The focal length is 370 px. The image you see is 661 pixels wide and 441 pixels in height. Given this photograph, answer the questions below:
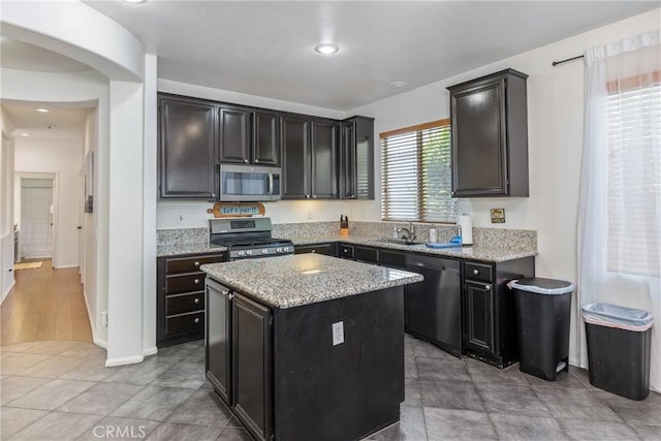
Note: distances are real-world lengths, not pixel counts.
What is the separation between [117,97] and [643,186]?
4126 millimetres

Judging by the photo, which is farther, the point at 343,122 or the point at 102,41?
the point at 343,122

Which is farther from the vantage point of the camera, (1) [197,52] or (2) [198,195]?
(2) [198,195]

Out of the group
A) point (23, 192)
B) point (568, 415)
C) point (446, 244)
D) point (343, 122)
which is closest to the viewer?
point (568, 415)

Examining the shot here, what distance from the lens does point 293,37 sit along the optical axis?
2969 mm

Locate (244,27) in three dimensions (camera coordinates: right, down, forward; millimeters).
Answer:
(-650, -1455, 2797)

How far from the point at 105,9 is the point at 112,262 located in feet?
6.33

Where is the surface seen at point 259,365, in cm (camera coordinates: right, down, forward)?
(-36, 74, 189)

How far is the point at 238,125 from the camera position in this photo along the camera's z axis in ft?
13.3

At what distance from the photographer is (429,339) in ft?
11.5

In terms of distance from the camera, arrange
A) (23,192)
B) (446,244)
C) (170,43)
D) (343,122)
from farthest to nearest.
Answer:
(23,192)
(343,122)
(446,244)
(170,43)

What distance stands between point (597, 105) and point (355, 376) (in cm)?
266

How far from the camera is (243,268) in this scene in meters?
2.46

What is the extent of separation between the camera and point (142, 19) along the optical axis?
2676 millimetres

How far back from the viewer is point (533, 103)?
326 cm

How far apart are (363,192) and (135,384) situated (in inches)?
128

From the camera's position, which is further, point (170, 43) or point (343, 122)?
point (343, 122)

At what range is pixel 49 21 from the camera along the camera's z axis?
7.45 feet

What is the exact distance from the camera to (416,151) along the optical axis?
172 inches

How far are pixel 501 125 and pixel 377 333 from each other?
2148mm

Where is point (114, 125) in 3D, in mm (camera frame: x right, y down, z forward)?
(-1826, -802, 3133)

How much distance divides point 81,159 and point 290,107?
17.9 feet

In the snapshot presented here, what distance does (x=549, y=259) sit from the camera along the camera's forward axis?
125 inches
